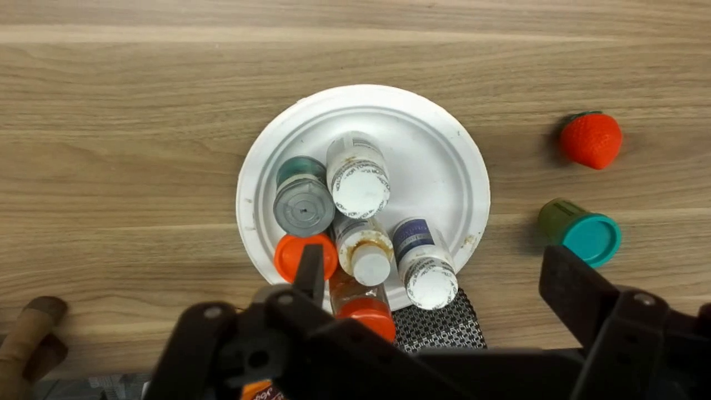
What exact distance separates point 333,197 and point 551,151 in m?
0.21

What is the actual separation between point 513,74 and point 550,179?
107 mm

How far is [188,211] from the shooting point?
1.184 feet

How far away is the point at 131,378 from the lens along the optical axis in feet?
1.41

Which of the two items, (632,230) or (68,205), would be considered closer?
(68,205)

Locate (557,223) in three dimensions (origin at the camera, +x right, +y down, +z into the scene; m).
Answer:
(0.175, 0.018, 0.358)

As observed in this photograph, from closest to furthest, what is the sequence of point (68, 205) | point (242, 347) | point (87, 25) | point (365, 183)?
point (242, 347) → point (365, 183) → point (87, 25) → point (68, 205)

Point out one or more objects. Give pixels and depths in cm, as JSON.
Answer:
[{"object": "white plate", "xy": [427, 155], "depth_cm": 35.5}, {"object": "toy strawberry", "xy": [591, 140], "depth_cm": 32.3}, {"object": "white-capped bottle", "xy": [364, 250], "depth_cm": 28.6}, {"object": "teal-lidded green tub", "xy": [580, 230], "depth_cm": 34.0}]

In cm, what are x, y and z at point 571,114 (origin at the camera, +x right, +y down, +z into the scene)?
(18.6, -7.6, 35.4)

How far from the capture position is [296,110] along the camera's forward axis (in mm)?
313

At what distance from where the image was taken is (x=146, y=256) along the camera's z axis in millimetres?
375

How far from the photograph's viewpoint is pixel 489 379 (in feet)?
0.29

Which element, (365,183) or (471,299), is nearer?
(365,183)

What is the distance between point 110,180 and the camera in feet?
1.13

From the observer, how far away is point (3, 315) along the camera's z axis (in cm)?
38.7

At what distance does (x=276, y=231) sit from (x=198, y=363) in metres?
0.28

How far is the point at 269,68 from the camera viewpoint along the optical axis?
320mm

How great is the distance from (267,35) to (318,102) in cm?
6.3
